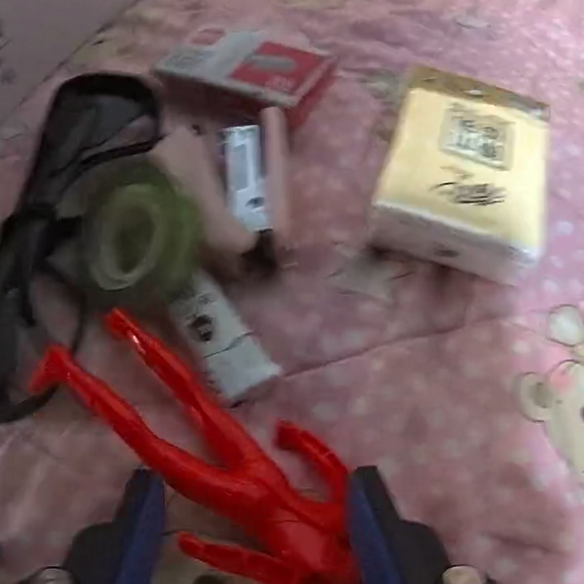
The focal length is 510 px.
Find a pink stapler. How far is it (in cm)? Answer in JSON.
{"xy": [248, 175], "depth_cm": 15.9}
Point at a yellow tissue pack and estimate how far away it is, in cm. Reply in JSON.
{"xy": [465, 175], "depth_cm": 14.3}
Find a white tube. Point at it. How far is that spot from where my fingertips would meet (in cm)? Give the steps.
Where the fingertips would meet: pixel (254, 492), depth: about 12.9 cm
White tube: pixel (221, 336), depth: about 14.8 cm
Ahead = object depth - fingertip depth = 14.8 - 12.9 = 1.9 cm
Right of the fingertips: about -0.9 cm
Down from the fingertips: about -4.1 cm
Total distance = sqrt(ahead^2 + right^2 + down^2) = sqrt(1.9^2 + (-0.9)^2 + (-4.1)^2) = 4.6 cm
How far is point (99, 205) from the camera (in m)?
0.16
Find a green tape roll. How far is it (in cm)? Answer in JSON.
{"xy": [138, 224], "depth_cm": 15.3}
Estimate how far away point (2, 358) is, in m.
0.14
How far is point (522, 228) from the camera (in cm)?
13.5
